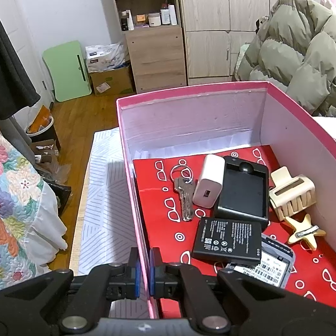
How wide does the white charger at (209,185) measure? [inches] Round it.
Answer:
1
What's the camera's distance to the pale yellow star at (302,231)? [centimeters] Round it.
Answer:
20
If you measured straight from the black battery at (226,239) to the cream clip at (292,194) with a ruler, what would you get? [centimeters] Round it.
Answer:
9
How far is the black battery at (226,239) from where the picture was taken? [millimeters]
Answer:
207
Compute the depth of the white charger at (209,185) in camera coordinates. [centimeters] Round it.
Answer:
22
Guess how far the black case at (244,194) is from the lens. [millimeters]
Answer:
240
